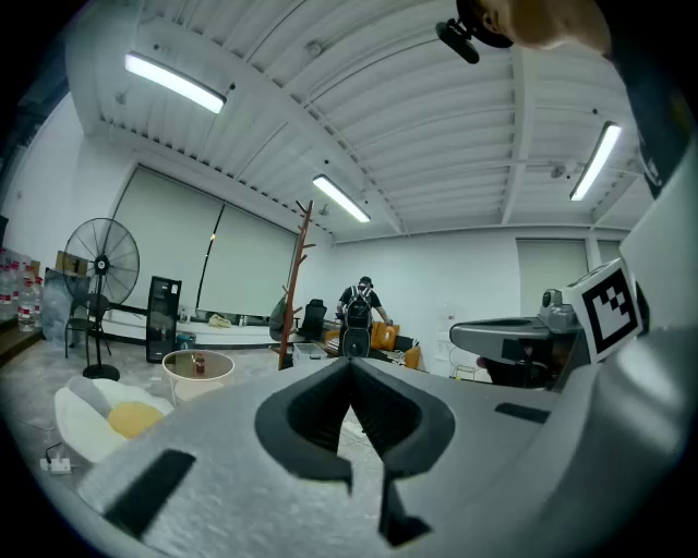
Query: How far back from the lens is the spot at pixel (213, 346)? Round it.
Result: Roughly 87 in.
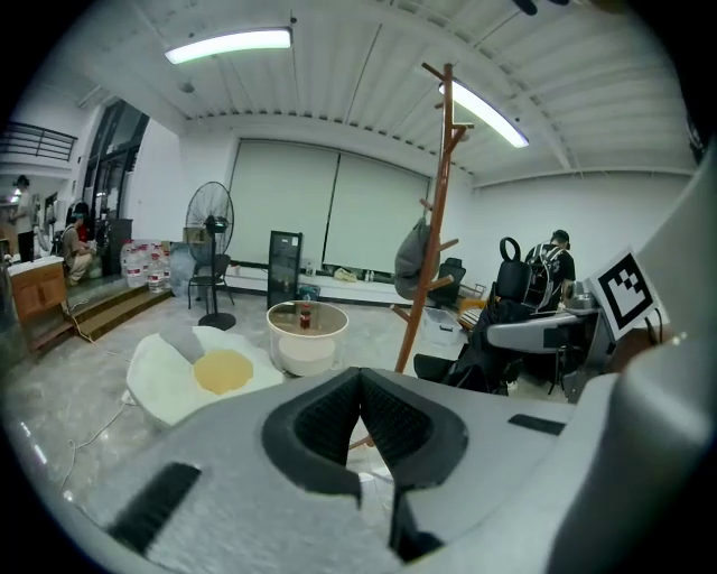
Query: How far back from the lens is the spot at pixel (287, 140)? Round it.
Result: Roughly 86 in.
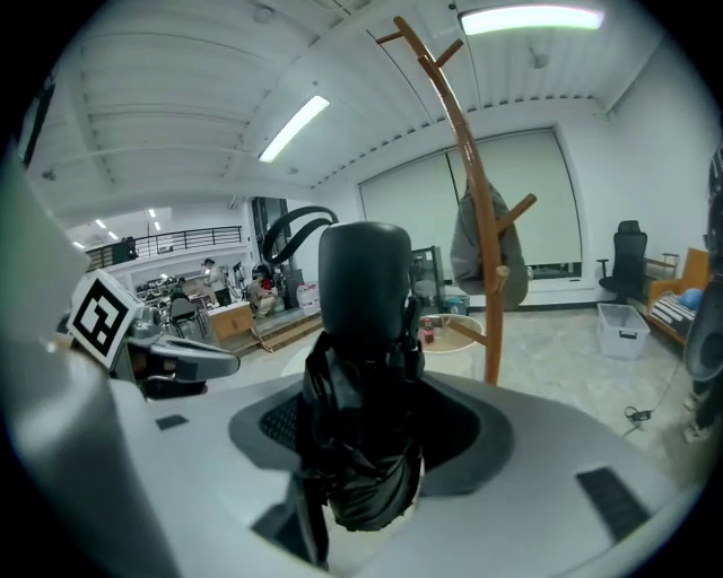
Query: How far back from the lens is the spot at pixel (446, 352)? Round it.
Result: Roughly 34 in.
